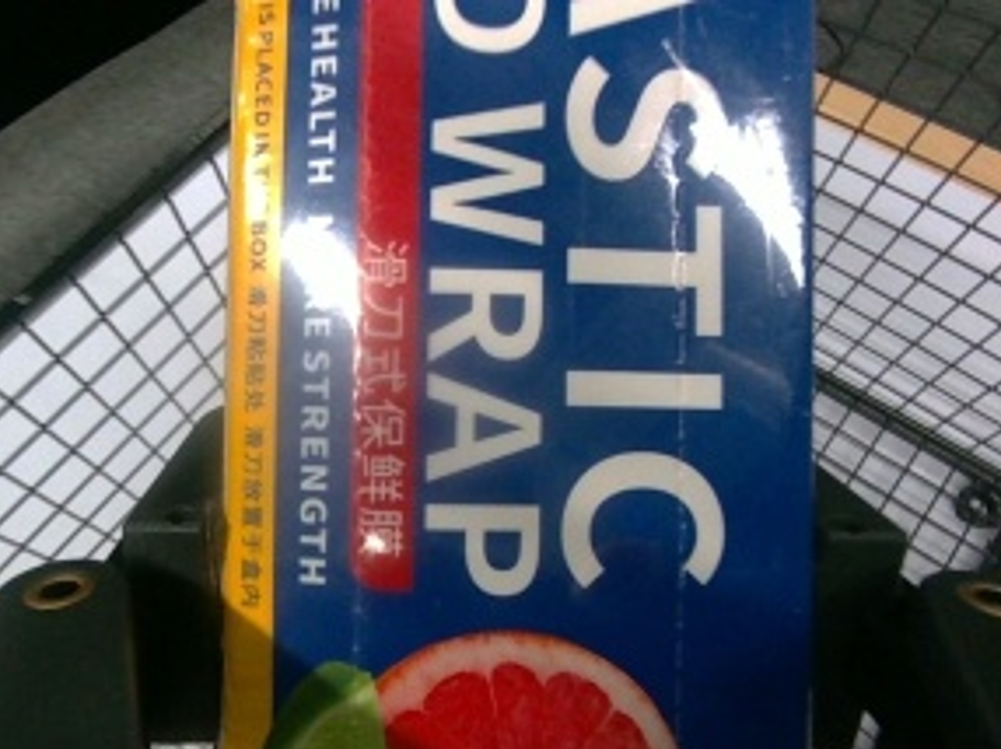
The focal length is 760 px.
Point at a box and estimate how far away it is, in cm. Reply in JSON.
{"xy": [519, 446], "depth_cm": 5.9}
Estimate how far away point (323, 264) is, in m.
0.06
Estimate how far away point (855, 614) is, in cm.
6.7
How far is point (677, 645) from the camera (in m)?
0.06
